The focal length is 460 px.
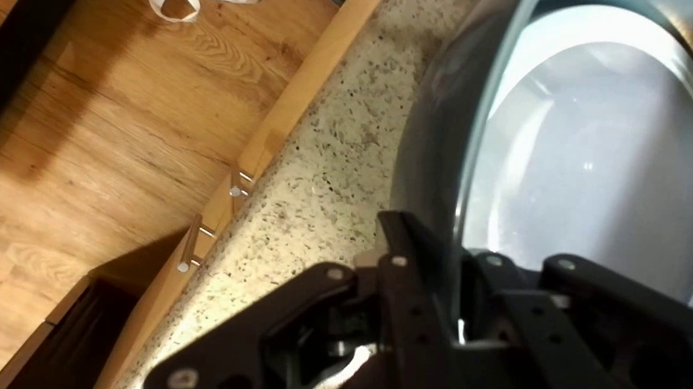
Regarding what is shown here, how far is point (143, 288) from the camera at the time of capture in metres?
1.126

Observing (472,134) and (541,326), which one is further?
(472,134)

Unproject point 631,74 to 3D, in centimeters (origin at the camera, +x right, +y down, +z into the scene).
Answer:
(14.2, -6.0, 23.5)

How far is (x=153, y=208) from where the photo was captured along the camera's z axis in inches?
43.22

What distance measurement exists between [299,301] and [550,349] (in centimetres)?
5.3

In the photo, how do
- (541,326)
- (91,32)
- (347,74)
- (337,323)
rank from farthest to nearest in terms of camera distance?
(91,32), (347,74), (337,323), (541,326)

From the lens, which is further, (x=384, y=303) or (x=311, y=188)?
(x=311, y=188)

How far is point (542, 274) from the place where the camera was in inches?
4.91

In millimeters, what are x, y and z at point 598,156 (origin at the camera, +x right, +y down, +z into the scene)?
(131, -20, 244)

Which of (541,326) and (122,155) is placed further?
(122,155)

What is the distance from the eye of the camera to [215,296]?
0.283 metres

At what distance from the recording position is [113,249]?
1094 millimetres

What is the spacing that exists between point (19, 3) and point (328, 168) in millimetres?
996

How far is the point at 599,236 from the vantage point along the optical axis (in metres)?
0.256

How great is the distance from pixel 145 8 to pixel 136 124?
26.1 centimetres

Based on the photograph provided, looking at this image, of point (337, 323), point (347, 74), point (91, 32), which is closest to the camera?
point (337, 323)

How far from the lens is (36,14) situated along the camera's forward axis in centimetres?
93.5

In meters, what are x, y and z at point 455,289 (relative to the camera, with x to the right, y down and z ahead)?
(0.030, 0.027, 0.130)

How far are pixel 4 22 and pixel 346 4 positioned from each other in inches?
27.98

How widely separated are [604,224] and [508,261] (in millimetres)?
154

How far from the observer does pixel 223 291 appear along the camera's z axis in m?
0.284

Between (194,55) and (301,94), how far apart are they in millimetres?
528

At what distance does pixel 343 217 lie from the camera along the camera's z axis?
0.292 m
